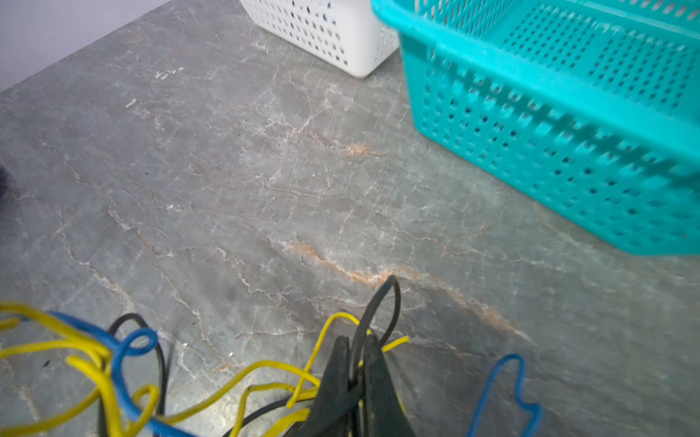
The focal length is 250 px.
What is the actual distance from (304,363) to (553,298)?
6.69 inches

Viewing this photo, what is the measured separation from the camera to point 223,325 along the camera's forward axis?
0.171 metres

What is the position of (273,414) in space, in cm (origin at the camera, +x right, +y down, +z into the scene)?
(-4.8, 11.6, 14.7)

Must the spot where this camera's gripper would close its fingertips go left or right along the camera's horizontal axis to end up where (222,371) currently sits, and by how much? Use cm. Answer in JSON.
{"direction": "left", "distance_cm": 8.4}

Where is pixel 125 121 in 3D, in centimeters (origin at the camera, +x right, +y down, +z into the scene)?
(-25.0, -9.0, 26.9)

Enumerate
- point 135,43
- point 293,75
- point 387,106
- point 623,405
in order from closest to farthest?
point 623,405 < point 387,106 < point 293,75 < point 135,43

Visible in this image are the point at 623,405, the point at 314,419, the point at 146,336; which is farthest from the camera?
the point at 146,336

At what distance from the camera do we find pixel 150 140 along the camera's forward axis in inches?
10.02

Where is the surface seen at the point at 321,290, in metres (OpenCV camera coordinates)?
(-0.023, 0.054, 0.177)

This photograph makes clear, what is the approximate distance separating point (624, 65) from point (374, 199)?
29.5 centimetres

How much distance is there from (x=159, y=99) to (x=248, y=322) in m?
0.268

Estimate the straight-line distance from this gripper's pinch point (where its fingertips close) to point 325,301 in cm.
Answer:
8.2

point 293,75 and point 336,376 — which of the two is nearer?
point 336,376

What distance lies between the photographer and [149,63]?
313mm

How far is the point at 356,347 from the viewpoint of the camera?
0.275 feet

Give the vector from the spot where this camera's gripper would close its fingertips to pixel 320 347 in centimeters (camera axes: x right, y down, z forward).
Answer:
(-2.1, 3.4, 6.7)

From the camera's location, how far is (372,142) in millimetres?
233

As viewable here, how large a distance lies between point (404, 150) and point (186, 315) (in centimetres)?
21.2

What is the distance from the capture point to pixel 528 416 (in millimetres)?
139

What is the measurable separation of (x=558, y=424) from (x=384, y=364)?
14.1cm

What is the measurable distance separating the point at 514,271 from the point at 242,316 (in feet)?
0.640

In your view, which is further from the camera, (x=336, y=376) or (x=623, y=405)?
(x=623, y=405)

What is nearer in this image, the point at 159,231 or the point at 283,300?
the point at 283,300

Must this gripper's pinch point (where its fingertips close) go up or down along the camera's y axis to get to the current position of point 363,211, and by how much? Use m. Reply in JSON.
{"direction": "up", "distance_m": 0.050}

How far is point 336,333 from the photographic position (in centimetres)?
16.5

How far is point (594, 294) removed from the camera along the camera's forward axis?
16.4 cm

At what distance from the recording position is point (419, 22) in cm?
12.8
